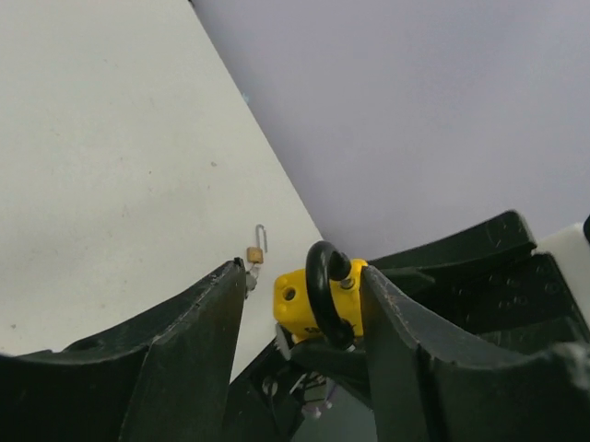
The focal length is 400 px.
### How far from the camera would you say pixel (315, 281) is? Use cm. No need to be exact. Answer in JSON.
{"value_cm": 16}

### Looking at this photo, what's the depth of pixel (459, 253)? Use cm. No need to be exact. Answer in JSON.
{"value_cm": 19}

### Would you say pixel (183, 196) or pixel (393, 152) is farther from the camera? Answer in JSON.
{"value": "pixel (393, 152)"}

